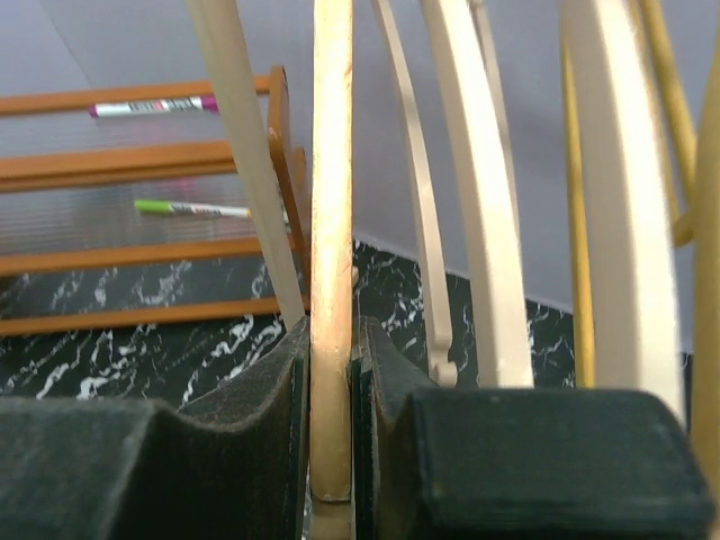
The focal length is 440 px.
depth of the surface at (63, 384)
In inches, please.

about 22.2 inches

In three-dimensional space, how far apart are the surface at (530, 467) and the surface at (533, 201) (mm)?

about 511 millimeters

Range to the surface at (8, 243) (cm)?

about 49.5 centimeters

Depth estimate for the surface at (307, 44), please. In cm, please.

about 47.2 centimeters

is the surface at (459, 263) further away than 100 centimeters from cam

no

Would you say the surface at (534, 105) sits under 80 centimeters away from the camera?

yes

